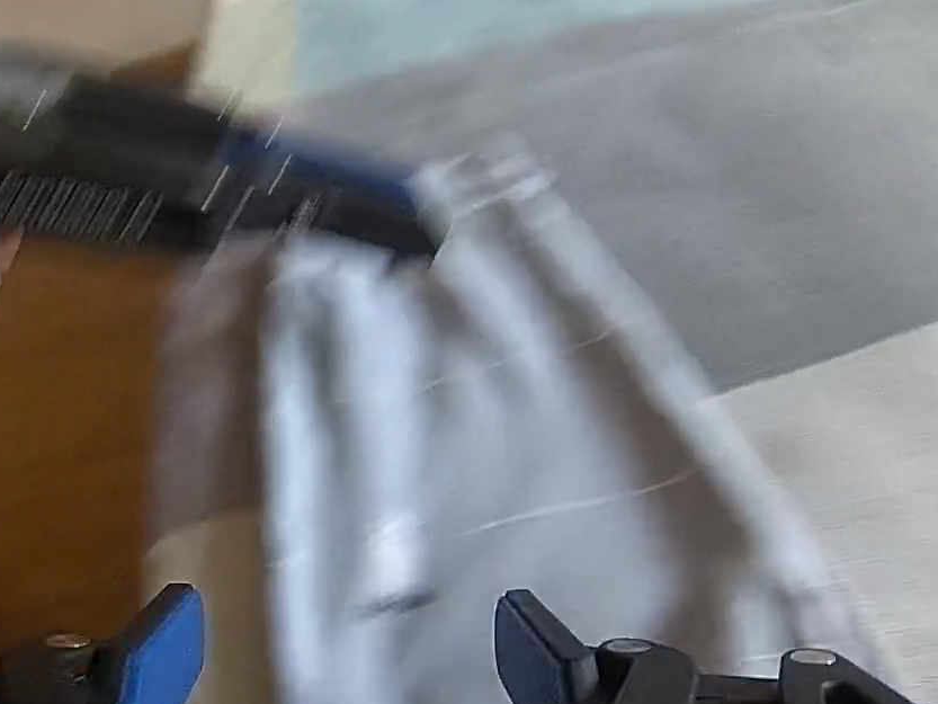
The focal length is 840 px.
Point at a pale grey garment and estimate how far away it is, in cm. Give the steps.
Position in the image: (483, 424)
Endpoints: (271, 621), (705, 388)
Size in the image = √((705 - 271)² + (621 - 388)²) = 493 px
True size ≈ 13.3 cm
Depth = focal length × true size / size in the image = 840 × 13.3 / 493 = 22.7 cm
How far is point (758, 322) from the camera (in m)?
0.229
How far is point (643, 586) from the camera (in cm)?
18.5
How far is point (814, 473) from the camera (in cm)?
19.3
